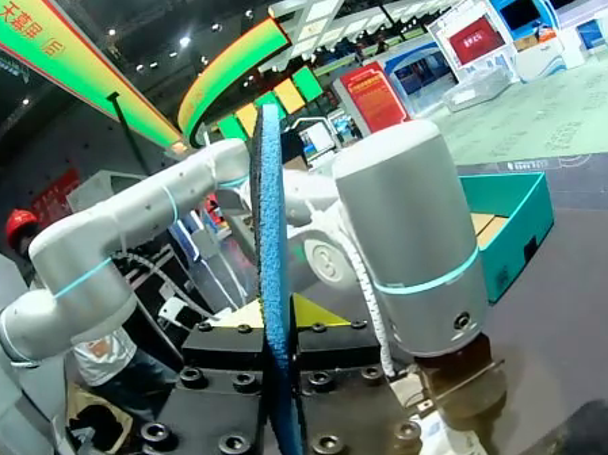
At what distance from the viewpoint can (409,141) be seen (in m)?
0.179

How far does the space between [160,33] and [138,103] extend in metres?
1.995

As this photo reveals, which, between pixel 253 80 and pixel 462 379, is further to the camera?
pixel 253 80

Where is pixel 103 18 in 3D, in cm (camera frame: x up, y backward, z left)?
(421.3, -363.2, 411.0)

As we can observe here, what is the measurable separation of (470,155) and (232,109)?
21.436ft

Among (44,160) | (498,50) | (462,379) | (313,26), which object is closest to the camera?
(462,379)

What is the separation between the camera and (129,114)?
625.0 centimetres

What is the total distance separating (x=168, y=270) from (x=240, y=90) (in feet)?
21.830

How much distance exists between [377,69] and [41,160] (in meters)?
9.932

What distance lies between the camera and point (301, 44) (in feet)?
24.355

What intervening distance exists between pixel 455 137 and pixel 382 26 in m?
6.198

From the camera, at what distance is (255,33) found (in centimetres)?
610.3

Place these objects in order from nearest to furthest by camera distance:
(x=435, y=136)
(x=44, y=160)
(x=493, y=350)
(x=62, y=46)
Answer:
(x=435, y=136) < (x=493, y=350) < (x=62, y=46) < (x=44, y=160)

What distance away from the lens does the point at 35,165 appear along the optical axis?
5.197m

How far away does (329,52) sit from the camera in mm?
7922

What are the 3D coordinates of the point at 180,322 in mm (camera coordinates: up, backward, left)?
(-762, -1990, 926)

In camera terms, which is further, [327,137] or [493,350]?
[327,137]

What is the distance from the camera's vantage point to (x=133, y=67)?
5494 millimetres

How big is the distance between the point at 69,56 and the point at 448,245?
21.707ft

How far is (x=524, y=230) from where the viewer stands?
0.488 metres

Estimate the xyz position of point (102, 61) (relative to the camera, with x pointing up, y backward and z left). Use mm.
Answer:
(3422, -4219, 4276)

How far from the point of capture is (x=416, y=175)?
0.178 m
